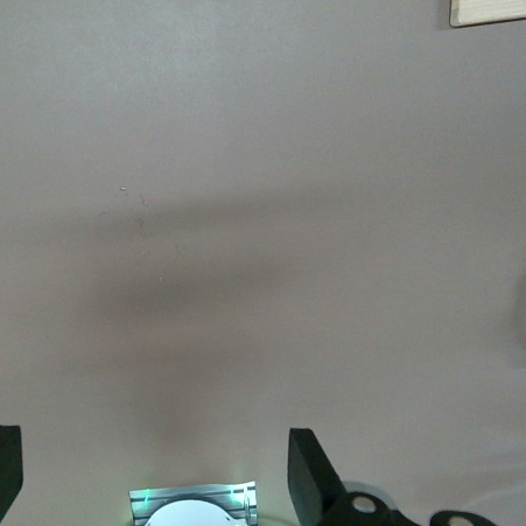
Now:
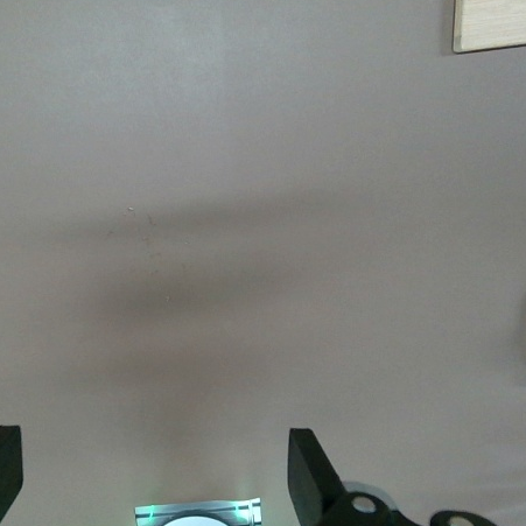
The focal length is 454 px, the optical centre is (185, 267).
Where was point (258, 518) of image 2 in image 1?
[253, 501]
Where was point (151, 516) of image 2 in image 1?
[146, 499]
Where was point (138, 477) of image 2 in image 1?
[132, 462]
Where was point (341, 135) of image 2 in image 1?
[336, 113]
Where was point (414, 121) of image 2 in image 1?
[410, 98]
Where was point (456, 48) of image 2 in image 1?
[453, 22]
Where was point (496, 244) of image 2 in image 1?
[492, 224]
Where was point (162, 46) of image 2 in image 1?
[153, 20]
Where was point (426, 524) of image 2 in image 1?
on the gripper
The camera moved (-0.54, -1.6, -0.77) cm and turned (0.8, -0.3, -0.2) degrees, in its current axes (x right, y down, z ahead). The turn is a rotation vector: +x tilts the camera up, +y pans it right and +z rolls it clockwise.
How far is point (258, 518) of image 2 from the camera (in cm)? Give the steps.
In image 1: (253, 501)
Lens distortion: small
Corrected for the turn = (253, 501) rotated by (-0.8, 0.3, 0.2) degrees = (255, 510)
Shift in y = 510 - 518 = -8 px, too small to triangulate
Depth ≈ 69.9 cm
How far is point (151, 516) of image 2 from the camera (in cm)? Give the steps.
In image 1: (146, 499)
Lens distortion: small
Corrected for the turn = (146, 499) rotated by (-0.8, 0.3, 0.2) degrees = (147, 507)
Shift in y = 507 - 516 = -9 px, too small to triangulate
Depth ≈ 69.6 cm
